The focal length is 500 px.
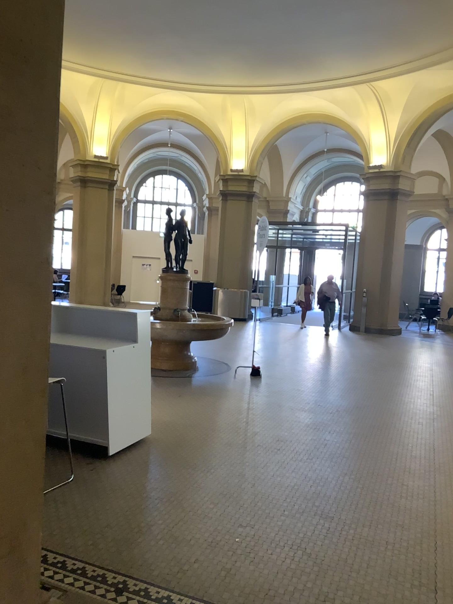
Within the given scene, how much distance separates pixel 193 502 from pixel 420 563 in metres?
1.42

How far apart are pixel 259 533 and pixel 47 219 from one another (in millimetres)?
2337

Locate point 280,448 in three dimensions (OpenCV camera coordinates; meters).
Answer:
(0.49, 1.36, 4.48)

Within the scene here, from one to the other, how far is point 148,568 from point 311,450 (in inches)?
85.8

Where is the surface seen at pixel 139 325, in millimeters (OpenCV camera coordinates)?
(-817, 286, 4770)

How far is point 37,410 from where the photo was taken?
5.38ft

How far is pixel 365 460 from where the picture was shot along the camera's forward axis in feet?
14.3

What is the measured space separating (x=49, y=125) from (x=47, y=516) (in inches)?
96.8

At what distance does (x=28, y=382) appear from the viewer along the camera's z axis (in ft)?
5.24

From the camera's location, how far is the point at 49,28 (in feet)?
5.24

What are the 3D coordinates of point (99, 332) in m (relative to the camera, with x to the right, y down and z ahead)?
(-1.19, 0.35, 4.75)

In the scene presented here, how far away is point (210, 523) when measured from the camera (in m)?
3.11

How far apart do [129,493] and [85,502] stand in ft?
1.02

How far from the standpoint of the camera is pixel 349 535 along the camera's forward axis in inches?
122

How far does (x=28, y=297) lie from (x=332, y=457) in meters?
3.46

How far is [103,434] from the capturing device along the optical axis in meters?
4.12

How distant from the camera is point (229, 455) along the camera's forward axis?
4.25 metres

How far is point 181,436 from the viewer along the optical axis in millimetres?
4637
